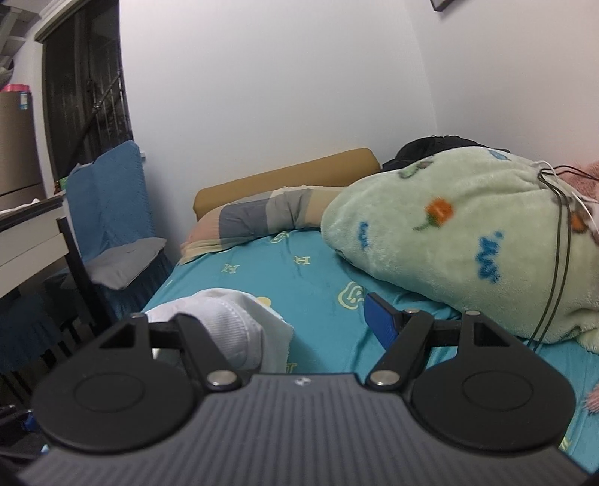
Q: What distance separates the spot at (79, 191) from the camera?
(A) 169.8 cm
(B) 119.7 cm
A: B
Q: Range to the spot at (198, 267)?
(A) 52.8 cm
(B) 78.8 cm
A: B
Q: How far does the spot at (343, 271) sit from the spot at (244, 85)?
(A) 103.2 cm
(B) 309.9 cm
(C) 178.8 cm
A: A
Q: Find the distance between the spot at (301, 179) and the camera.
(A) 62.9 cm
(B) 117.0 cm
(C) 33.8 cm
(D) 18.2 cm
A: B
Q: How far does the camera sit from the spot at (343, 271)?
(A) 59.6 cm
(B) 30.7 cm
A: A
Q: Could you estimate how far the spot at (306, 174) is from the camera?
(A) 57.7 cm
(B) 118.1 cm
A: B
Q: What's the camera's distance to the spot at (203, 246)?
(A) 133.3 cm
(B) 87.2 cm
A: B
